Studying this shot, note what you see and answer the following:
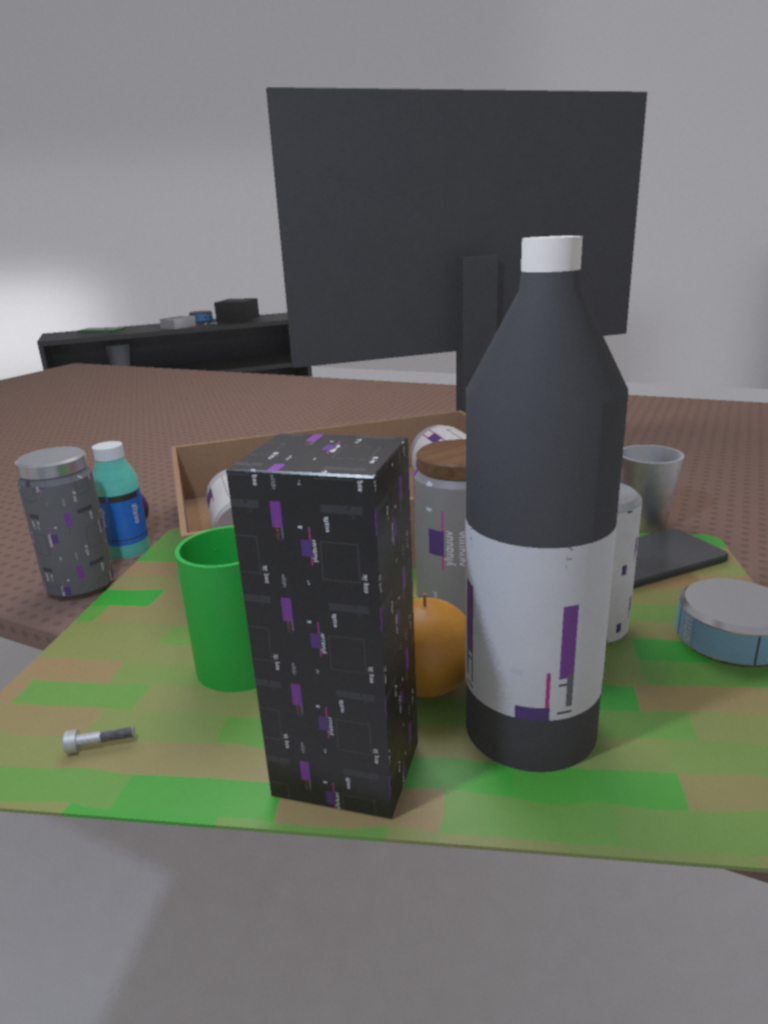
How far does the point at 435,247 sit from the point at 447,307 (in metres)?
0.09

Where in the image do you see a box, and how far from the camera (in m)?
(330,614), 0.357 m

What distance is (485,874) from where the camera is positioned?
1221 mm

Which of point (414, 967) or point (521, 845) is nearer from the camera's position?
point (521, 845)

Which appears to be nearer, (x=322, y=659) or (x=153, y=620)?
(x=322, y=659)

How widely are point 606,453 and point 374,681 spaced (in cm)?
17.1

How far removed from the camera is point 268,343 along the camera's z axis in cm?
272.1

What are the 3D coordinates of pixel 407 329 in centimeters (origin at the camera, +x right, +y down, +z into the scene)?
(3.4, -26.6, 100.2)

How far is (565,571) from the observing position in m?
0.38

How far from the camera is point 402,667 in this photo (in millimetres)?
401

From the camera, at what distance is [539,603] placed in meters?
0.39

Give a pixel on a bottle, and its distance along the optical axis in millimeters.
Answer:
(541, 518), 366 millimeters

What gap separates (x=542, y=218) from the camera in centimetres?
100.9

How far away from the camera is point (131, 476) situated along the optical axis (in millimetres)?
739

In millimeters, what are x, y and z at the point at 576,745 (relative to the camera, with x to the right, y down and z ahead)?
(120, 146, 429)

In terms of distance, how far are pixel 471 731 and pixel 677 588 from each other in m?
0.29

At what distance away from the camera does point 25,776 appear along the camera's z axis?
0.45 m

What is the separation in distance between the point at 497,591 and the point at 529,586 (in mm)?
20

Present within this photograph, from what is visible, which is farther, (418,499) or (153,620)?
(153,620)
